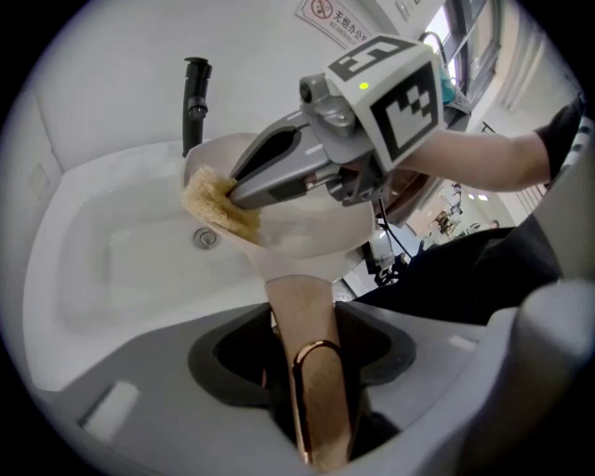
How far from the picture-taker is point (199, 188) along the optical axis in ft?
0.31

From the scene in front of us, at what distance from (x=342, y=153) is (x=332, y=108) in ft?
0.12

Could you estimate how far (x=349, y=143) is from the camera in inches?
3.12

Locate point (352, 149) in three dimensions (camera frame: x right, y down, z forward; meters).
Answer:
(0.033, -0.056, 0.078)

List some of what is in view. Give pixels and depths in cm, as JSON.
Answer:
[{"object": "drain", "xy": [206, 239], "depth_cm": 29.0}]

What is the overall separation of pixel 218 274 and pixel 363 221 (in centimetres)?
29.6

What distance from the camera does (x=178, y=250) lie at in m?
0.24

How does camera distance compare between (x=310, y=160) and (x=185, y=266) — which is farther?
(x=185, y=266)

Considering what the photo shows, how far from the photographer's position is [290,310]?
0.09 metres

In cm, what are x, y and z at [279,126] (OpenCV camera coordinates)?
(-2.1, -10.9, 11.8)

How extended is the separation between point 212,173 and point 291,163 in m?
0.07

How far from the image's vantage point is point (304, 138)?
0.322 ft

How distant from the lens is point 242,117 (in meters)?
0.29

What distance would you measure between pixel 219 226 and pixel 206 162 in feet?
0.49

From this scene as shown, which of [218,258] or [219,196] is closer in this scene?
[219,196]

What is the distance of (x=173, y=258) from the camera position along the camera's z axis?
22.8 centimetres

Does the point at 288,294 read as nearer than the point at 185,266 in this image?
Yes

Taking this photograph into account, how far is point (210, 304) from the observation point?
0.22m
